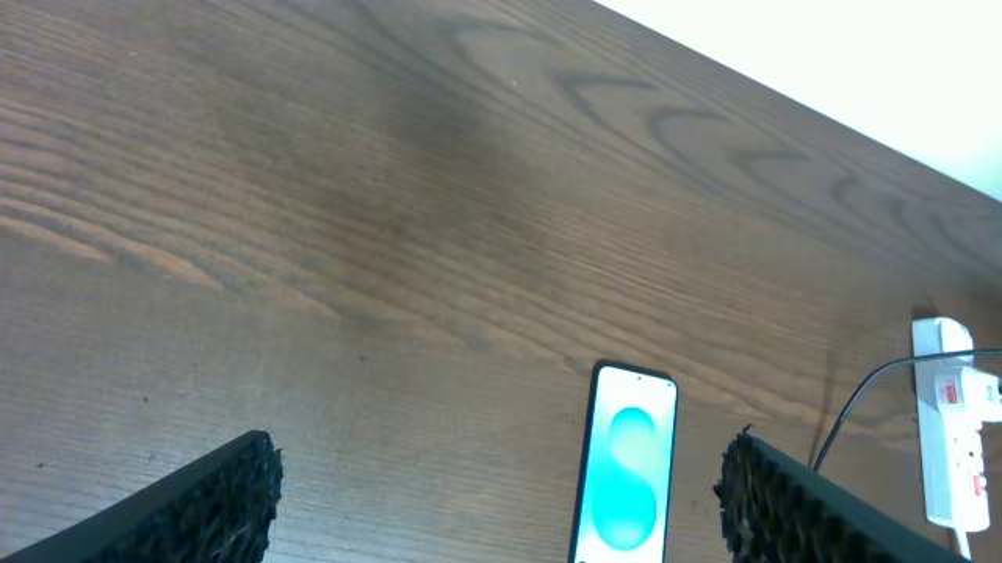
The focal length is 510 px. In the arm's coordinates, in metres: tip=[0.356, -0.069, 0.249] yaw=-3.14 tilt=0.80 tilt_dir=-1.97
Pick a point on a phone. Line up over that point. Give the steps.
Phone: at (623, 477)
Where the gripper would land: (350, 429)
Gap right in the picture ~ 0.200 m
Gap up in the picture ~ -0.033 m
Picture right, in the arm's axes = (cos(yaw), sin(yaw)) = (cos(-3.14), sin(-3.14)) = (-1.000, -0.002)
Picture up, in the arm's axes = (-sin(yaw), cos(yaw)) = (0.002, -1.000)
Move = gap right * picture right + gap up * picture up = 0.200 * (-1.000, -0.002) + (-0.033) * (0.002, -1.000) = (-0.200, 0.033) m
New position = tip + move = (0.356, -0.069) + (-0.200, 0.033) = (0.156, -0.036) m
Length of the move = sqrt((-0.200)**2 + 0.033**2) = 0.203 m
Lined up before the move (within 0.02 m)? 0.203 >= 0.02, so no
